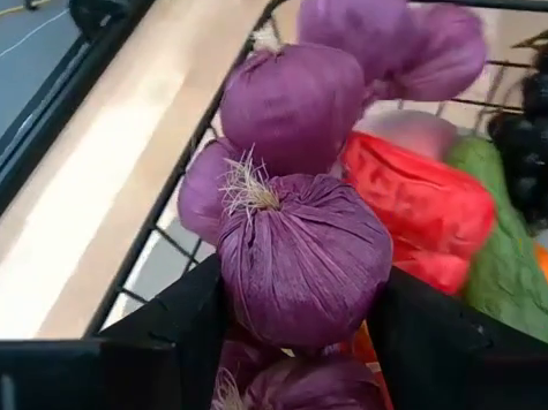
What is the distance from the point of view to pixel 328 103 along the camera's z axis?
0.414 ft

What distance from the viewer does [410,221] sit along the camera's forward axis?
152 millimetres

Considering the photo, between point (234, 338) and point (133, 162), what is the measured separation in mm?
285

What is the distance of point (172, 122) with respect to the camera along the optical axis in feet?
1.20

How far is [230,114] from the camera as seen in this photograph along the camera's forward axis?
127 millimetres

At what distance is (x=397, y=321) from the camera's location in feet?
0.27

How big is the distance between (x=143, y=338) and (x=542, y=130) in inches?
7.65

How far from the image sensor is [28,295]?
0.29m

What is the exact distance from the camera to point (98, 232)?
315 mm

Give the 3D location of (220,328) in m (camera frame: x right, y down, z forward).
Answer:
(-0.012, 0.029, 0.086)

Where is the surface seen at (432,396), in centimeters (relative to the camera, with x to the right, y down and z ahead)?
(2.9, 3.5, 6.8)

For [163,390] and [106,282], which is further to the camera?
[106,282]

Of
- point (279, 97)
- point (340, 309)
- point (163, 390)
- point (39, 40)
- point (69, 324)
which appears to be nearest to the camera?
point (163, 390)

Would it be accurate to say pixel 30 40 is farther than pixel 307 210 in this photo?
Yes

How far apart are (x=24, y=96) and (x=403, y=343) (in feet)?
7.46

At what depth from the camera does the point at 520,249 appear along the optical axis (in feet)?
0.55

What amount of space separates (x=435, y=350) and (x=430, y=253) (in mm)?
95
